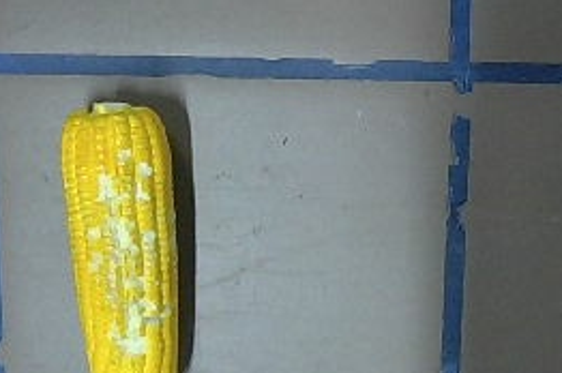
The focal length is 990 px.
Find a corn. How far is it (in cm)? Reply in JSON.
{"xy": [114, 148], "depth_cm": 44.9}
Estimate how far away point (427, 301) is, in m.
0.508
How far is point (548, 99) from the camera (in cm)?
48.4
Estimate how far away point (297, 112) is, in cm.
49.0
